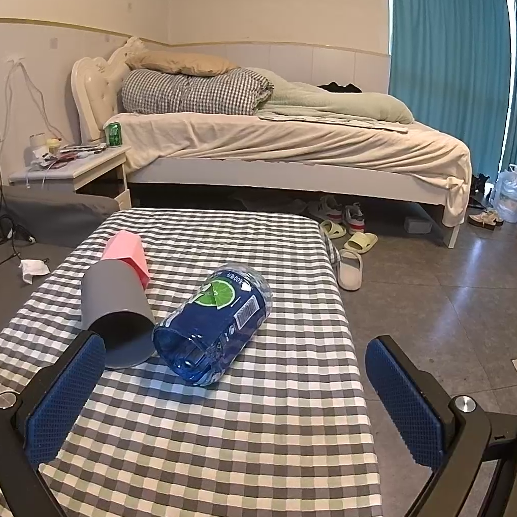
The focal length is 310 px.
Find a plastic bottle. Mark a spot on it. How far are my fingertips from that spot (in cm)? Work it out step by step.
Where the fingertips would meet: pixel (238, 330), depth ~ 12.9 cm
Plastic bottle: pixel (201, 337), depth ~ 23.3 cm
Forward = object depth - fingertip depth = 23.3 - 12.9 = 10.4 cm
Right of the fingertips ~ -2.8 cm
Down from the fingertips ~ 3.6 cm
Total distance = sqrt(forward**2 + right**2 + down**2) = sqrt(10.4**2 + (-2.8)**2 + 3.6**2) = 11.4 cm
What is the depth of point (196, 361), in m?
0.231
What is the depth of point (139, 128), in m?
1.485
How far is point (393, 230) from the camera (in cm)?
167.8
